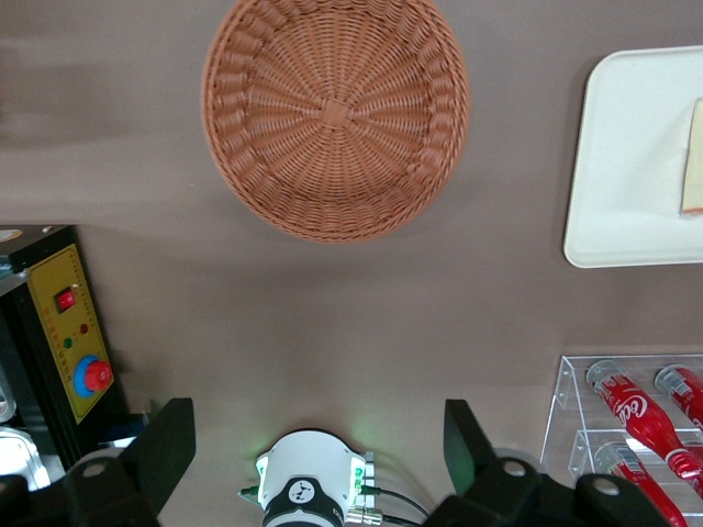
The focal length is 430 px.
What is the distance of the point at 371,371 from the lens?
664 millimetres

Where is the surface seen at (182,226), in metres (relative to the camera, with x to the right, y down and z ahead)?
(-0.233, -0.058, 0.576)

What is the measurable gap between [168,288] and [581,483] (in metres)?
0.607

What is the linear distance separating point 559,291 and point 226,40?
1.735 feet

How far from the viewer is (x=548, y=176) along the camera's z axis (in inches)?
21.26

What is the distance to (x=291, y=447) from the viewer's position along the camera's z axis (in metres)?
0.681

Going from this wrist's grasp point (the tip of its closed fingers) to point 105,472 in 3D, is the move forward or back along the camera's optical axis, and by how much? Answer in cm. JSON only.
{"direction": "back", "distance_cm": 6.0}

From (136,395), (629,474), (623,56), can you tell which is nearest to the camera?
(623,56)

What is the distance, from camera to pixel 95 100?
0.513 m

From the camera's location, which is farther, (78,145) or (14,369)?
(78,145)

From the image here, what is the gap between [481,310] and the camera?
61.8 cm

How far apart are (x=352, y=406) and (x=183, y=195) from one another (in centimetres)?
41.1

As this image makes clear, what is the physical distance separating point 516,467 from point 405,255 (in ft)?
1.605

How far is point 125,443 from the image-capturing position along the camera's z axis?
0.630 meters

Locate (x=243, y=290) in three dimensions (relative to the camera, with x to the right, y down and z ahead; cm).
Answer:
(-16.0, 3.0, 61.2)

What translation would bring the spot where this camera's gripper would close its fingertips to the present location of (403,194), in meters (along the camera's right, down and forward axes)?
(0.072, -0.143, 0.355)

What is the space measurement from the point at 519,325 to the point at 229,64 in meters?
0.515

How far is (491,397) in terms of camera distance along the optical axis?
0.680 meters

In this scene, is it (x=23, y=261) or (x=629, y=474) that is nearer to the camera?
(x=23, y=261)

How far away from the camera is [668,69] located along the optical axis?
1.601ft

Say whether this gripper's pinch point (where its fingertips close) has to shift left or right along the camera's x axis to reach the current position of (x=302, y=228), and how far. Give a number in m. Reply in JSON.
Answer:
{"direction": "left", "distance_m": 0.051}

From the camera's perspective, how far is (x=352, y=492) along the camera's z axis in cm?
67.3

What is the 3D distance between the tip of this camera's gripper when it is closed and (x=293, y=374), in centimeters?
52.5

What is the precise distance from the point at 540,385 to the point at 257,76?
60.3cm

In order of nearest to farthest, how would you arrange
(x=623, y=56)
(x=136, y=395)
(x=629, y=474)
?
(x=623, y=56) < (x=629, y=474) < (x=136, y=395)

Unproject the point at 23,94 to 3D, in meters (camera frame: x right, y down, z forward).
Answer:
(-0.399, -0.210, 0.512)
